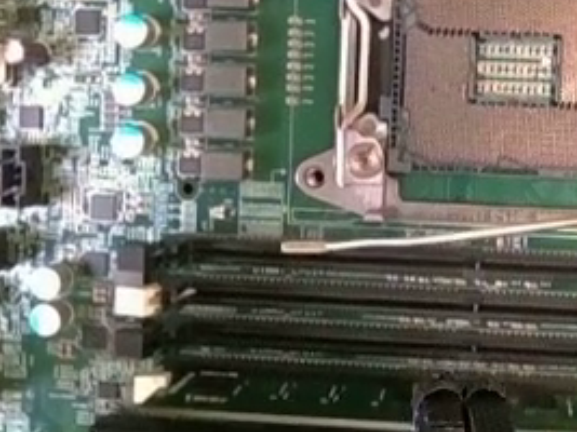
Let me know the depth of point (100, 22).
216mm
Is the camera more than 300mm away from point (225, 355)?
no
Say the depth of point (351, 284).
210mm
